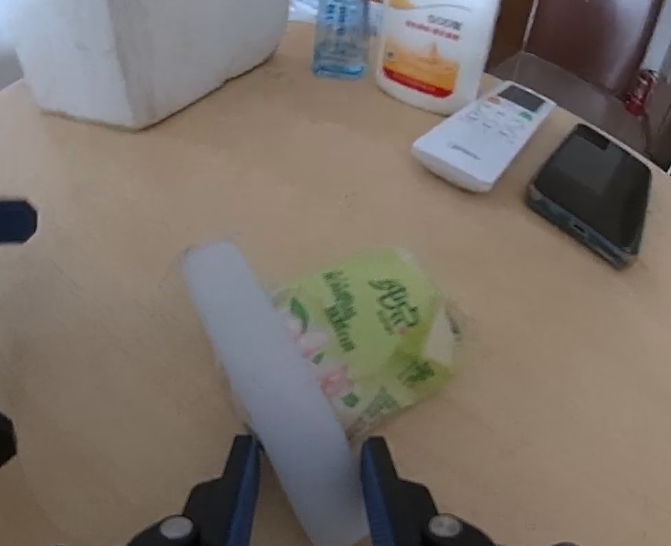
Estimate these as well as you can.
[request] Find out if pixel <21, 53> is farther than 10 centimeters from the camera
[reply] yep
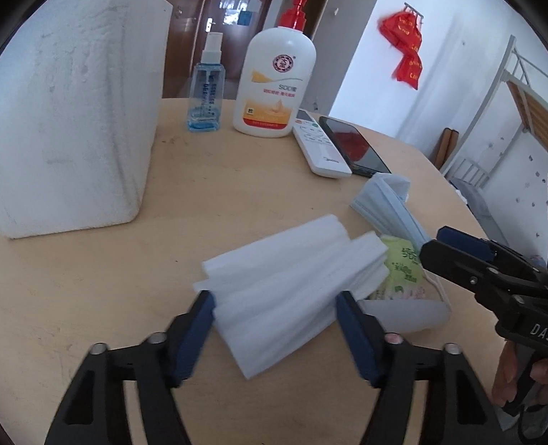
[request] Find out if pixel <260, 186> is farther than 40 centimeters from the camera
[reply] nope
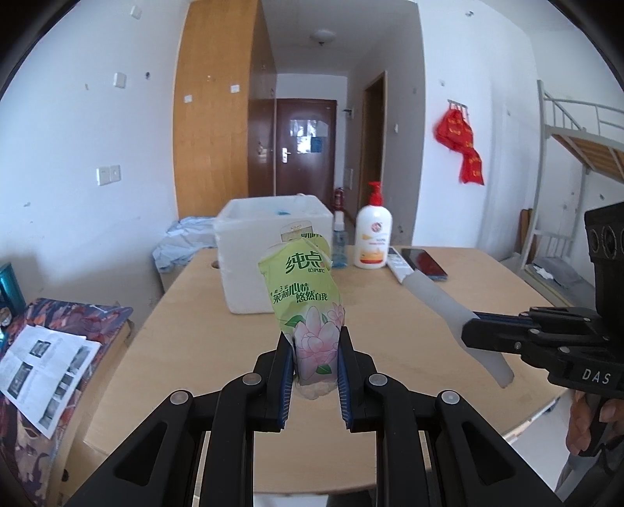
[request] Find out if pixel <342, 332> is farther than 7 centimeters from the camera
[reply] yep
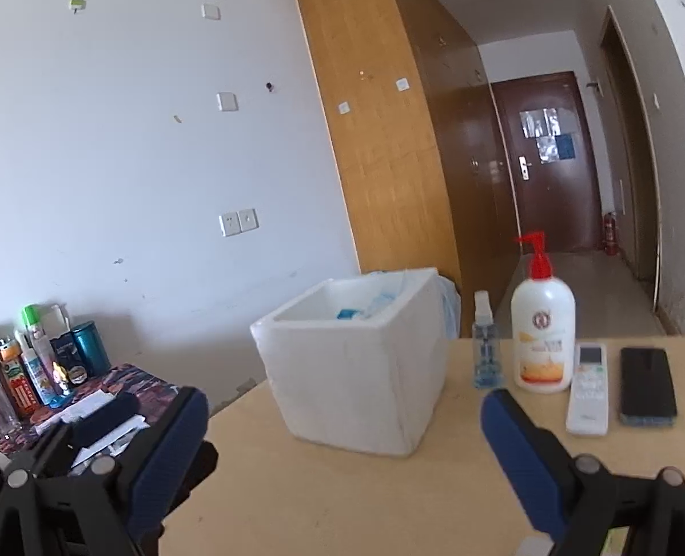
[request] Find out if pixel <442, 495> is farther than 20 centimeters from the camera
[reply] yep
